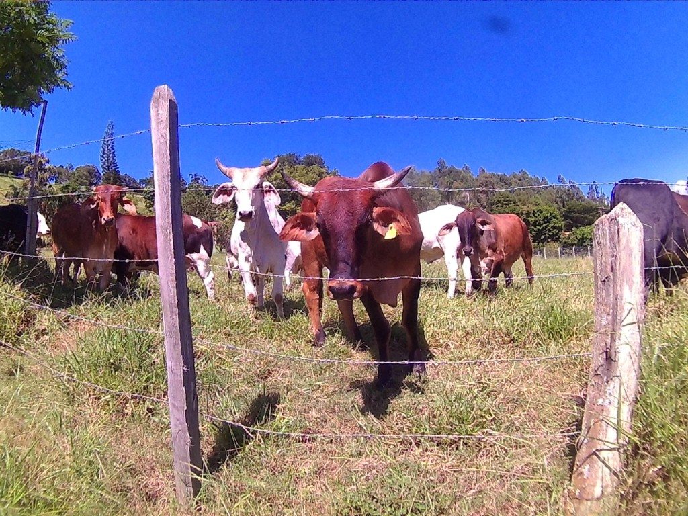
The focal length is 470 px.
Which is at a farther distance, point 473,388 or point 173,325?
point 473,388

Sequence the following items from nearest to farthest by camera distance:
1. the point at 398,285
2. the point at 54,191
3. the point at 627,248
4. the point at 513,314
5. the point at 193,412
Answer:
the point at 627,248 → the point at 193,412 → the point at 398,285 → the point at 513,314 → the point at 54,191

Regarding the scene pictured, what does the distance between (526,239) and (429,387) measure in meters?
7.13

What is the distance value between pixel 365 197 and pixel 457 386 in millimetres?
1639

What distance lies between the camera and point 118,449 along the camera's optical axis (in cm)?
314

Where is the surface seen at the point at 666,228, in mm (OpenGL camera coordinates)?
(3228, 300, -4754)

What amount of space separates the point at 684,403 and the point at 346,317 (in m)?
3.21

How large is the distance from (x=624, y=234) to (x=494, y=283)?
519 cm

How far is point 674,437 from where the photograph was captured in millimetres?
2119

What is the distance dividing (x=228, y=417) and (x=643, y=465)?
2.54 m

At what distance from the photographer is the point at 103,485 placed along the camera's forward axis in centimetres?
278

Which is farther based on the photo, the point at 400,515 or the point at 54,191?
the point at 54,191

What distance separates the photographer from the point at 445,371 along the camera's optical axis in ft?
13.9

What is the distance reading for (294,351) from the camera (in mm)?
4840

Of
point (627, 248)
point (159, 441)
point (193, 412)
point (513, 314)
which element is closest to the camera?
point (627, 248)

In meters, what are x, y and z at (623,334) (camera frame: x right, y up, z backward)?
(1.31, -0.36, -2.22)

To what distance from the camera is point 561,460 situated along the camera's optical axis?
2.68 m

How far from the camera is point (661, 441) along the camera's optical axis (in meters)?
2.14

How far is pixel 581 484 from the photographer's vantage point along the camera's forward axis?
2279mm

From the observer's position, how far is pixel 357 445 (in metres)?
3.16

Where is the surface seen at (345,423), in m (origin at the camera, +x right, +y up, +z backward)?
(0.01, -1.23, -3.54)

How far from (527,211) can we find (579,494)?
28476mm
